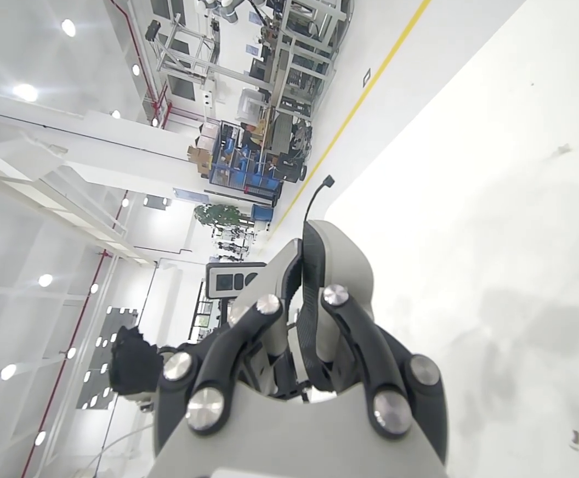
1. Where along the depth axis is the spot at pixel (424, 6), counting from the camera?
About 1.555 m.
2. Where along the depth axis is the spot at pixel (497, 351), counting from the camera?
About 0.204 m.
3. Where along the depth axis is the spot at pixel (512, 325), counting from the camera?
About 0.196 m.
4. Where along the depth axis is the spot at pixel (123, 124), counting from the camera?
About 4.894 m.
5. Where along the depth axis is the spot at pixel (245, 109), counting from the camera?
About 3.948 m.
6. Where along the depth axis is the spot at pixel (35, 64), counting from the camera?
About 4.559 m.
